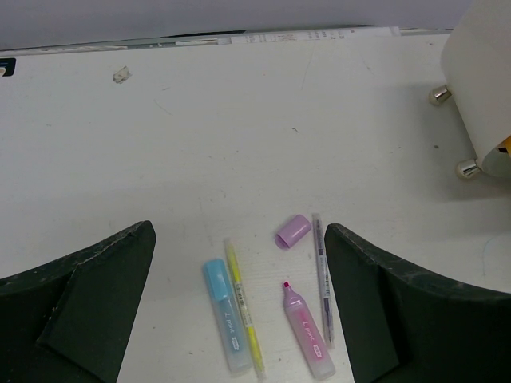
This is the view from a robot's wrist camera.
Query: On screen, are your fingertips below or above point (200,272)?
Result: In the image, the fingertips are above point (200,272).
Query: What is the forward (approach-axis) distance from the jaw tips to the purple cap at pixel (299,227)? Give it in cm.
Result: The purple cap at pixel (299,227) is 12 centimeters ahead.
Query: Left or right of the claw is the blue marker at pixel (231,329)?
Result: The blue marker at pixel (231,329)? left.
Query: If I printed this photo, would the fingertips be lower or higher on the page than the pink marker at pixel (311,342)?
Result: The fingertips are higher in the photo.
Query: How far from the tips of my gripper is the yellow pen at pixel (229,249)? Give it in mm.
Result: Something like 229 millimeters.
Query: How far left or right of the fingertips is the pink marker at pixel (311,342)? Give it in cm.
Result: 7 centimeters to the right, more or less.
